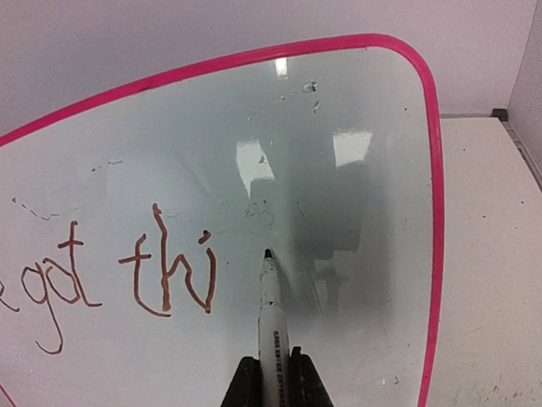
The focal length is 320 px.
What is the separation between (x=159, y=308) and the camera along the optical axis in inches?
6.48

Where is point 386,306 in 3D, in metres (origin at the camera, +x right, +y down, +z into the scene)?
(0.058, 0.053, 0.150)

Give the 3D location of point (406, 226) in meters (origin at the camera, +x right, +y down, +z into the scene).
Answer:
(0.062, 0.011, 0.138)

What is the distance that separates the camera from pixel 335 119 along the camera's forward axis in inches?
5.07

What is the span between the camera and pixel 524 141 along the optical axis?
1.376 feet

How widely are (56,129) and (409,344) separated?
0.740 feet

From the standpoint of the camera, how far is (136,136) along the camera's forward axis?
140mm

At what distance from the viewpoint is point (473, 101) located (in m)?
0.47

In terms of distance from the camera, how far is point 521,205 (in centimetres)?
34.1

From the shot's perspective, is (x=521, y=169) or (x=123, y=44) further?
(x=123, y=44)

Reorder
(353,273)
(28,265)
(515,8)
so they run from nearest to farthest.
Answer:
(353,273), (28,265), (515,8)

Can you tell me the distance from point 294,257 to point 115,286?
0.339ft

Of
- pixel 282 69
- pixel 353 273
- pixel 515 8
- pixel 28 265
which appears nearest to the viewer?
pixel 282 69

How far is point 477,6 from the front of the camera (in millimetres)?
334

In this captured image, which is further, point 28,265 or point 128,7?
point 128,7

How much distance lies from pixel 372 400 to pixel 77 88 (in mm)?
640

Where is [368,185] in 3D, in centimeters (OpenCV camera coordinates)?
(4.2, -0.8, 13.5)

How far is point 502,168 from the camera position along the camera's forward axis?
38.4 centimetres

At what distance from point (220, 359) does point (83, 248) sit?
0.10m

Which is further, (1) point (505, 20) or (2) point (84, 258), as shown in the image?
(1) point (505, 20)

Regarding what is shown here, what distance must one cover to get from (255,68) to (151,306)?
0.443ft

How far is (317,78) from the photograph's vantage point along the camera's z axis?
125mm
